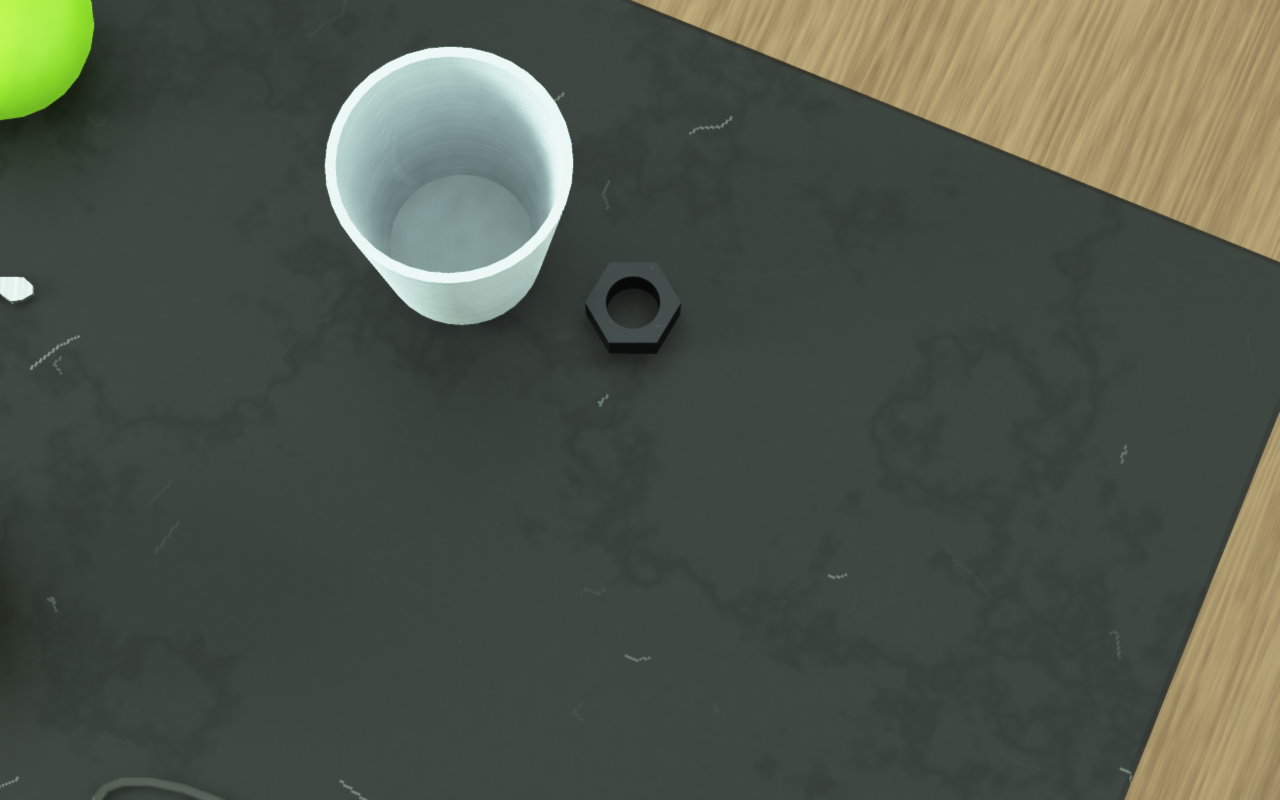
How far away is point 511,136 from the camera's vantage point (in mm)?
1188

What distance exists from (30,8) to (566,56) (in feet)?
0.56

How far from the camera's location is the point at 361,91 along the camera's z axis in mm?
1148

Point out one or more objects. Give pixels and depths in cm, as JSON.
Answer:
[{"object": "nut", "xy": [620, 282], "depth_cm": 121.0}]

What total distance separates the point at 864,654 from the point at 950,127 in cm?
86.7

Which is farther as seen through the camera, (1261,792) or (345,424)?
(1261,792)

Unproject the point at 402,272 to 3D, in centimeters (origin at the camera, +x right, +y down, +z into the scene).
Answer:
(-6.9, -3.7, 113.4)

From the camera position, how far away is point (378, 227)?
47.35 inches

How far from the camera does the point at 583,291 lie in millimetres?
1220

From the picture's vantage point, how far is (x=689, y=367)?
1.21 meters

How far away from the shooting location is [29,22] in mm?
1188

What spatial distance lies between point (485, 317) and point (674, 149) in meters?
0.08

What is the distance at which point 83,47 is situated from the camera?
1.21 meters

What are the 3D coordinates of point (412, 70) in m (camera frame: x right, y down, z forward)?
(-0.067, -0.098, 1.155)

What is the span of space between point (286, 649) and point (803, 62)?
2.953ft

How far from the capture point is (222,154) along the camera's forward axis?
1232mm

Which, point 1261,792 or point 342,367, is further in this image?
point 1261,792
